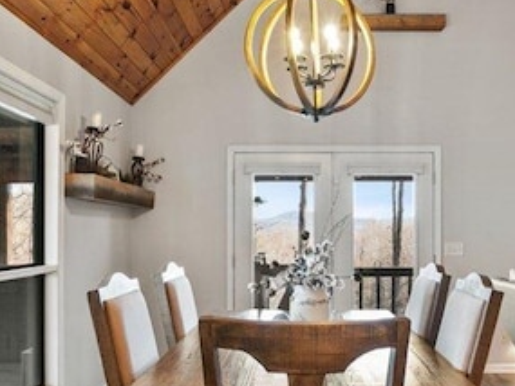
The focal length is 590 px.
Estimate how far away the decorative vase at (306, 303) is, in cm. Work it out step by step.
Opposite edges: (289, 303), (330, 303)
Real size ≈ 17.8 cm
Size in the image = 330 − 289 = 41 px
Depth = focal length × real size ÷ size in the image = 590 × 17.8 ÷ 41 = 256.1 cm
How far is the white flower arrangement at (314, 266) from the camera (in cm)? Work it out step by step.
Opposite edges: (282, 278), (338, 278)
Real size ≈ 24.3 cm
Size in the image = 338 − 282 = 56 px
Depth = focal length × real size ÷ size in the image = 590 × 24.3 ÷ 56 = 256.0 cm
